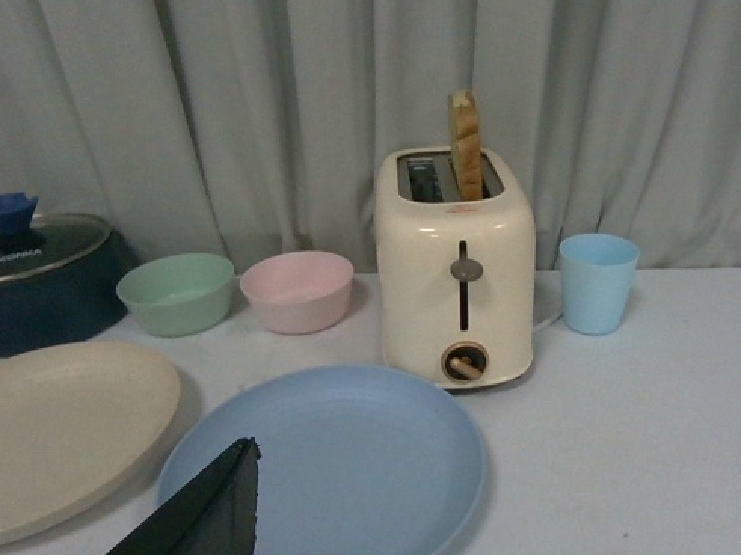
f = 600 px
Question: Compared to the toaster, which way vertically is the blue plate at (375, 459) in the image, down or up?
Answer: Down.

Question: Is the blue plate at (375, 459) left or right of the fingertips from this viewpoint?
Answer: Left.

